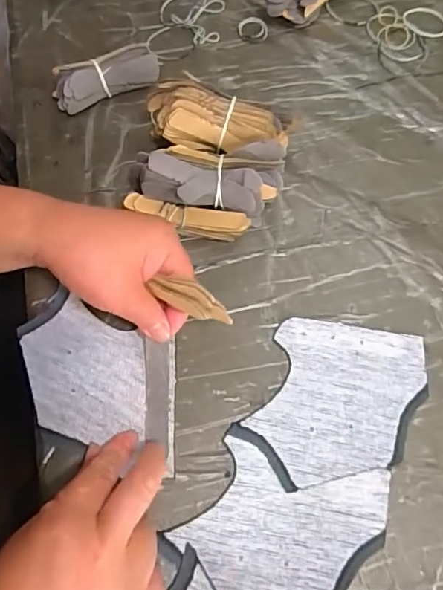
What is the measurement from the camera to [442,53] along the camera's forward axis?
481mm

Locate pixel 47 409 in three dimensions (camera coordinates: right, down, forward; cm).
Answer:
(-11.9, 6.9, 34.4)

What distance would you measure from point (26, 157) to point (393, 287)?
0.33m

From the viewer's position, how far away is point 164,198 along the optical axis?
38.2 cm

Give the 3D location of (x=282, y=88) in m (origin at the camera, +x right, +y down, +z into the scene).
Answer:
(0.060, -0.211, 0.460)

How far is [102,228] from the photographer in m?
0.31

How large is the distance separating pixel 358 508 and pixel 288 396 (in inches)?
2.94

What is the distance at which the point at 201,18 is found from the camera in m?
0.48

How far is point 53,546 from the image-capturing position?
271mm

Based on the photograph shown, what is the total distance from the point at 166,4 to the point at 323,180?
0.27m

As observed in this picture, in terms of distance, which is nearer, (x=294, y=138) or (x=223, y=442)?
(x=223, y=442)

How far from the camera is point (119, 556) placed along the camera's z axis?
275 mm

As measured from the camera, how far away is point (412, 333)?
0.39 meters

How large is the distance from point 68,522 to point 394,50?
49.3cm

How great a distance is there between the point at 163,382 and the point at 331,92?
316 millimetres

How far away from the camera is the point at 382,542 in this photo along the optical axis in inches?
13.61

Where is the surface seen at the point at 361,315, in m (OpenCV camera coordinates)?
(0.103, 0.006, 0.391)

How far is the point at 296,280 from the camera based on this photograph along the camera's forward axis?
39.6cm

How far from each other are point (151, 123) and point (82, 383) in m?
0.23
